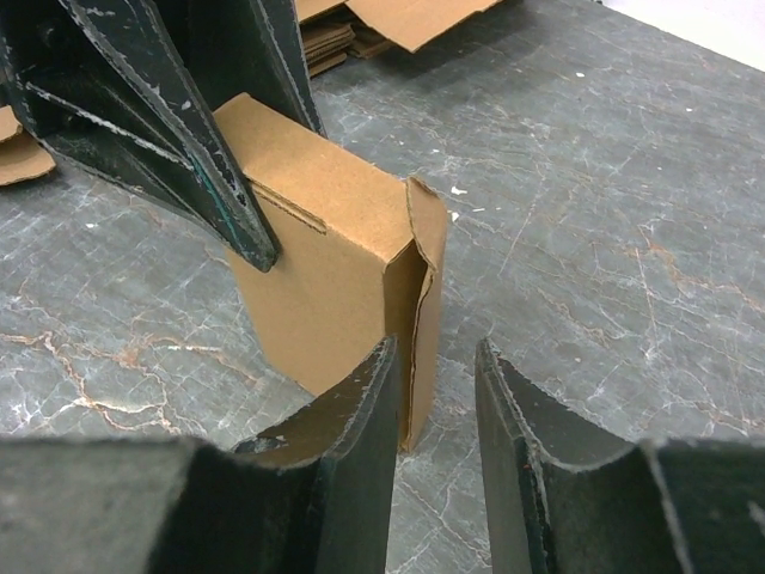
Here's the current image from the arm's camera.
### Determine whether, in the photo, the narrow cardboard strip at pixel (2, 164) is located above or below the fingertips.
Above.

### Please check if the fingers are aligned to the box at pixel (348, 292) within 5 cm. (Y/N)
Y.

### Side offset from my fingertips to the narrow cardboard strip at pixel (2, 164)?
27.8 cm left.

